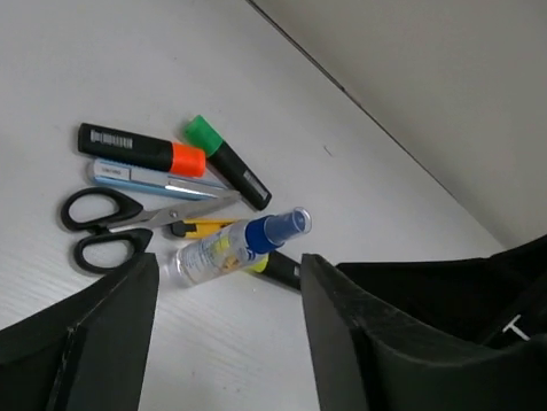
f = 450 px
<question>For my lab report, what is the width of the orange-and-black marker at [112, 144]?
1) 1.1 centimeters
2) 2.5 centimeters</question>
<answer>2</answer>
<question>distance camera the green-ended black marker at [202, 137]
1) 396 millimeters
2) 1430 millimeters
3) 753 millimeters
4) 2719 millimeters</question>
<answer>1</answer>
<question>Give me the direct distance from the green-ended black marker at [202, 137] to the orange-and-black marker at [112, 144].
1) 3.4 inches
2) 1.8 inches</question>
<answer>1</answer>
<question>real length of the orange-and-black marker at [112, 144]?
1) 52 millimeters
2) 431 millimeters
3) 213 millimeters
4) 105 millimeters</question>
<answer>4</answer>
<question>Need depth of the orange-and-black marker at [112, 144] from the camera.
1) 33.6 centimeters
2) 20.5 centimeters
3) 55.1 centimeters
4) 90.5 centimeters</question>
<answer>1</answer>
